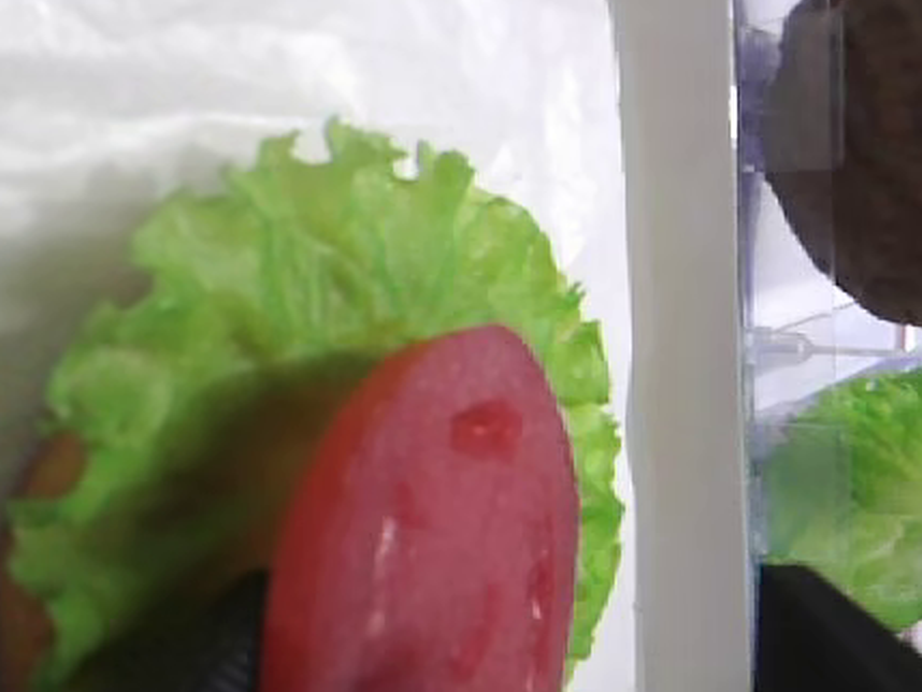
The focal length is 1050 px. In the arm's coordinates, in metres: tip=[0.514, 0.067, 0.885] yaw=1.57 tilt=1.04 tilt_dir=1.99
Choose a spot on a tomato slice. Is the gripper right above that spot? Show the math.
Tomato slice: at (413, 641)
Going straight down, the gripper lands at: (470, 631)
Offset right in the image ≈ -0.014 m
Offset up in the image ≈ 0.002 m
Image right, in the arm's axes = (cos(yaw), sin(yaw)) = (cos(1.57), sin(1.57)) = (0.001, 1.000)
Image up, in the arm's axes = (-sin(yaw), cos(yaw)) = (-1.000, 0.001)
Move = offset right × image right + offset up × image up = -0.014 × (0.001, 1.000) + 0.002 × (-1.000, 0.001) = (-0.002, -0.014) m
New position = tip + move = (0.514, 0.067) + (-0.002, -0.014) = (0.512, 0.053) m
Length of the move = √((-0.002)² + (-0.014)²) = 0.014 m
Lined up (within 0.02 m)? 0.014 < 0.02, so yes
